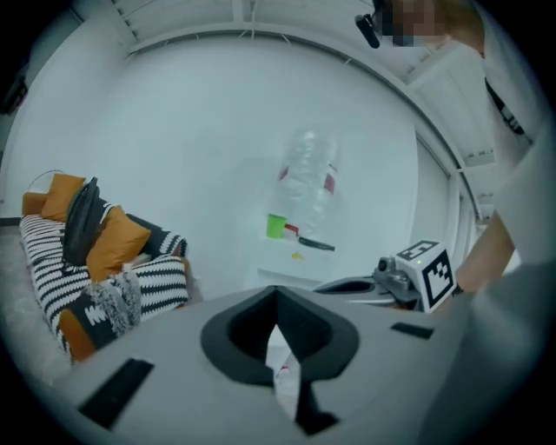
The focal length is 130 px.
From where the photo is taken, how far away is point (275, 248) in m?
0.409

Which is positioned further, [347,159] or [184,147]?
[347,159]

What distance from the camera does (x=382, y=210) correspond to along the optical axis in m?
0.817

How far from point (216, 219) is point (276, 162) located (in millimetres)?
476

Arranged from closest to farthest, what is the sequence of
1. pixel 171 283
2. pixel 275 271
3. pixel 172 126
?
1. pixel 275 271
2. pixel 171 283
3. pixel 172 126

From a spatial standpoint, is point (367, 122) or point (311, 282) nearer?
point (311, 282)

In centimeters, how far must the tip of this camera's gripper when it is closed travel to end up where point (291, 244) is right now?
30.8

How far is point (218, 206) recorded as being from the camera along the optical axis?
69.7 cm

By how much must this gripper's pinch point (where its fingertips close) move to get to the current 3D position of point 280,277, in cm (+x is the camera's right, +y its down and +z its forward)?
(0.0, 14.3, 33.7)

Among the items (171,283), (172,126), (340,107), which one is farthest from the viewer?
(340,107)

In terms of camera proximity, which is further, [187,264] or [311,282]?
[187,264]

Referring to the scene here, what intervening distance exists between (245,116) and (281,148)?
32.4 cm

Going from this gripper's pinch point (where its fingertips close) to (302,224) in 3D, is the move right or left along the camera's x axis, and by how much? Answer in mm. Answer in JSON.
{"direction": "right", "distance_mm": 82}

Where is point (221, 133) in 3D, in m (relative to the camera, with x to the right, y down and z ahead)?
(-0.347, -0.548, 0.674)

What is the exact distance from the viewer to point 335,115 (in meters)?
0.746

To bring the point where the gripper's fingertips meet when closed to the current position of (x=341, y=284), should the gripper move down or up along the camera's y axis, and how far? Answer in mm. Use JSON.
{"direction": "down", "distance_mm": 41}

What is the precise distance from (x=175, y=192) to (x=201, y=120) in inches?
19.72

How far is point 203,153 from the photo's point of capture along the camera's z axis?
669 mm

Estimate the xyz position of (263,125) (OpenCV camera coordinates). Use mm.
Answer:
(-88, -603, 699)

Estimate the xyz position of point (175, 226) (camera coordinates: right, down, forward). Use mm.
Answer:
(-610, 22, 668)

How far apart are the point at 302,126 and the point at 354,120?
69.7cm

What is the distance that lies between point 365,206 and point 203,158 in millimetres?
1078

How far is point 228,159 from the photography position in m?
0.688

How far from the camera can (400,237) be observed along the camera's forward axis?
33.64 inches

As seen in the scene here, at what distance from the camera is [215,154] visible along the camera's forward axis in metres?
0.677

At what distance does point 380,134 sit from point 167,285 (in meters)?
1.695

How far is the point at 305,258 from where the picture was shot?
425 mm
